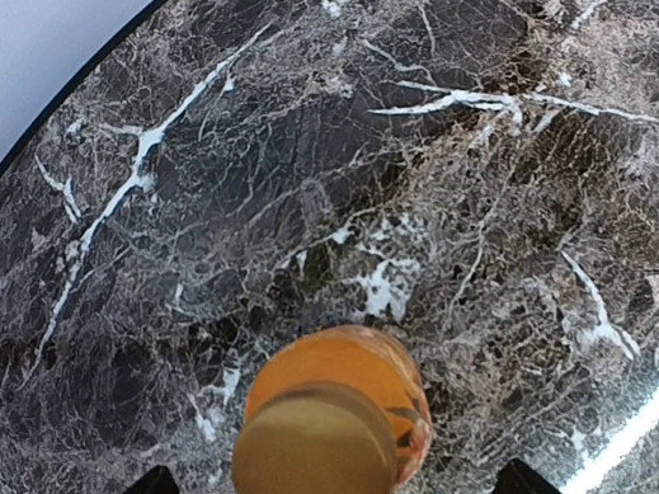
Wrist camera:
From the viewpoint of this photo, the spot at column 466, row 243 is 0.206 m away.
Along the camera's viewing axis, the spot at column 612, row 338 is 0.188 m out.
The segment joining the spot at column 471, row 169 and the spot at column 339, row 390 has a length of 0.148 m.
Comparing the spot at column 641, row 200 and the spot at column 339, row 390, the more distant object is the spot at column 641, row 200.
